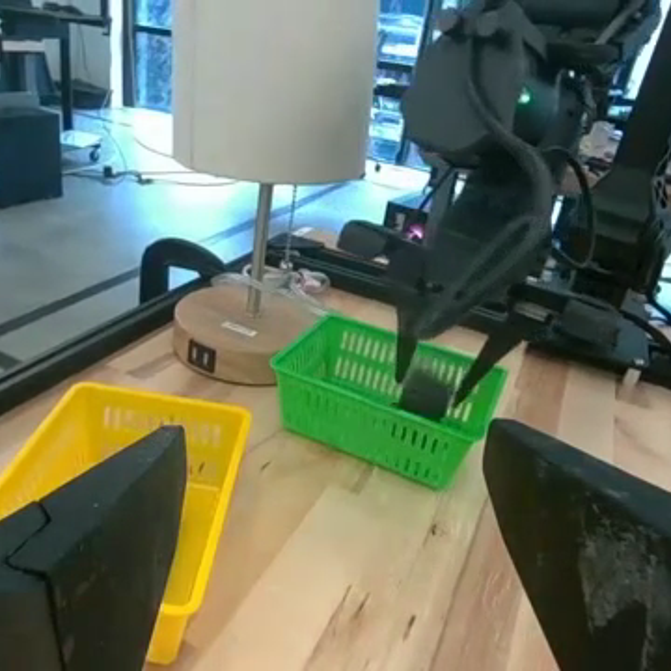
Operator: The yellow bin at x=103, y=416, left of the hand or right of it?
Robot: left
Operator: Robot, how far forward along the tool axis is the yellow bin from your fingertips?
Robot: approx. 9.4in
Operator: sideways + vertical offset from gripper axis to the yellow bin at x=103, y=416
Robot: left 4.9in; down 4.5in
